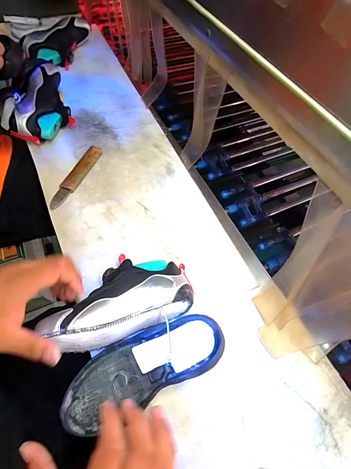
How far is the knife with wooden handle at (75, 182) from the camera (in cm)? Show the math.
Endpoints: (99, 148), (50, 209)
Actual span ≈ 15.1 cm
Span in pixels = √((99 - 50)² + (209 - 148)²) = 78 px
Focal length ≈ 270 px
Depth = focal length · actual span / span in pixels = 270 · 15.1 / 78 = 52.3 cm
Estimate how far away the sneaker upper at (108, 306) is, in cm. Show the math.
Endpoints: (28, 329), (184, 266)
Actual span ≈ 22.5 cm
Span in pixels = √((184 - 28)² + (329 - 266)²) = 168 px
Depth = focal length · actual span / span in pixels = 270 · 22.5 / 168 = 36.2 cm
